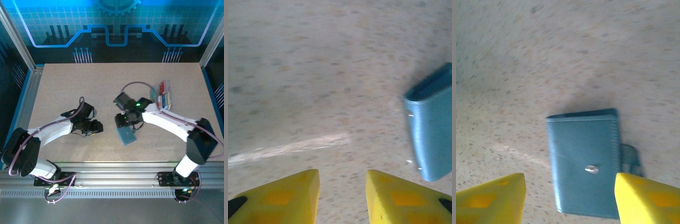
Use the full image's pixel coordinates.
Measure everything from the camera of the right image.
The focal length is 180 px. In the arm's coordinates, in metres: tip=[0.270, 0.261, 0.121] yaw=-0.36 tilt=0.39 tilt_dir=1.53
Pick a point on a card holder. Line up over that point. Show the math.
Card holder: pixel (585, 163)
Going straight down, the gripper lands at: (580, 141)
Offset right in the picture ≈ 0.005 m
Offset up in the picture ≈ -0.022 m
Picture right, in the arm's axes = (cos(yaw), sin(yaw)) = (cos(-0.36), sin(-0.36)) = (0.936, -0.352)
Picture up, in the arm's axes = (-sin(yaw), cos(yaw)) = (0.352, 0.936)
Move = offset right × picture right + offset up × picture up = 0.005 × (0.936, -0.352) + (-0.022) × (0.352, 0.936) = (-0.003, -0.022) m
New position = tip + move = (0.270, 0.261) + (-0.003, -0.022) = (0.267, 0.239) m
Distance to move = √((-0.003)² + (-0.022)²) = 0.022 m
Lined up to begin with (within 0.02 m)? 0.022 ≥ 0.02, so no
